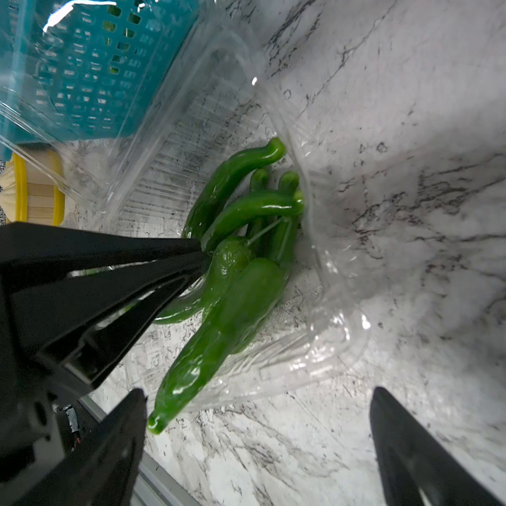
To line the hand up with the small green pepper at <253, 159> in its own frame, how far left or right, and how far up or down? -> Shift 0.4 cm left and 5.5 cm up.
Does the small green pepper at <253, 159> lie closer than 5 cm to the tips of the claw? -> no
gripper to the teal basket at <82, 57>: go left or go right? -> Left, judging by the image.
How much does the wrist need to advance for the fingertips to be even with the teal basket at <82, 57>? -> The teal basket at <82, 57>: 16.6 cm.
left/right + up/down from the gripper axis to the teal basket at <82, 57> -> Go 12.4 cm left and 10.9 cm up.
